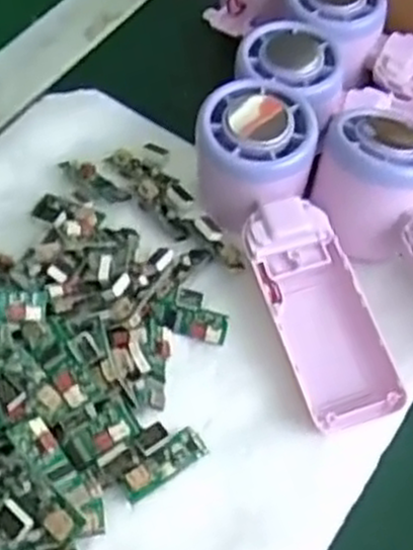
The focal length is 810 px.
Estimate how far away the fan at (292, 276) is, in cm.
37.4
